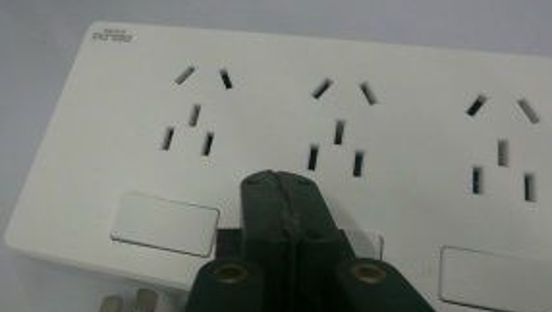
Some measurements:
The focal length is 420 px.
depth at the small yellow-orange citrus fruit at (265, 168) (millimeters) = Can't see any small yellow-orange citrus fruit.
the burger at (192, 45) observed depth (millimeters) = Not in frame.
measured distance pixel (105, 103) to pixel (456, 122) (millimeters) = 107
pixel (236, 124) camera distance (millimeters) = 127
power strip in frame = 1.
